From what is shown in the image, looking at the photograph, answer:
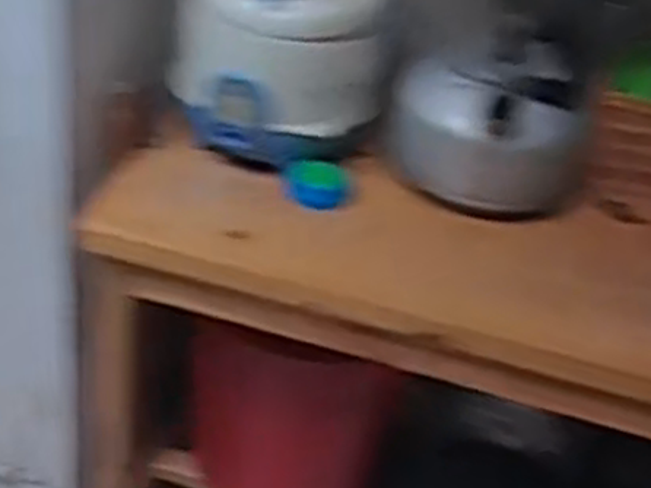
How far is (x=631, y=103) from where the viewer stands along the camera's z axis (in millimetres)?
1387

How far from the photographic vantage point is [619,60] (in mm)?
1384

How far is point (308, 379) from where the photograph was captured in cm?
158.4

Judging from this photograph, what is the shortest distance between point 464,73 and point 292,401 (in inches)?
22.84

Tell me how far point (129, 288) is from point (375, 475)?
0.623 meters

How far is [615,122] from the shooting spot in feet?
4.560

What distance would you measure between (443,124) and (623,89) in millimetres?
271

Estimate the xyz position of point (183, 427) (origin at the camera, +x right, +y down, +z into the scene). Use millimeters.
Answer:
(-231, 298, 1678)

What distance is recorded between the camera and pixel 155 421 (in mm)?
1711

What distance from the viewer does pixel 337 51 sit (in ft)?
4.152

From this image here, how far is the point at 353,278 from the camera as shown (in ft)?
4.178

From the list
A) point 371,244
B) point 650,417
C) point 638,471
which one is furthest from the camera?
point 638,471

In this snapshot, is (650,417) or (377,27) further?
(377,27)

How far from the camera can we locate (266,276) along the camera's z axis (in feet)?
3.876

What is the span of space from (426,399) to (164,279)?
0.556 metres

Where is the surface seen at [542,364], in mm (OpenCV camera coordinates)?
(236, 132, 1166)

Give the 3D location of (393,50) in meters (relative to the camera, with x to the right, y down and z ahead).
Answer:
(0.084, -0.241, 1.329)

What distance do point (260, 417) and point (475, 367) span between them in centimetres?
52.4

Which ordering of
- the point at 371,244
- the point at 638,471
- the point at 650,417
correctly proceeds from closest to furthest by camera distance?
the point at 650,417
the point at 371,244
the point at 638,471

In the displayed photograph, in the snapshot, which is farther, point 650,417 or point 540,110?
point 540,110

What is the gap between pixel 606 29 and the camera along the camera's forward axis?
1.377m

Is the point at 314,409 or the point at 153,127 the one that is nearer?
the point at 153,127

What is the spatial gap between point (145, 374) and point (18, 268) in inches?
14.59
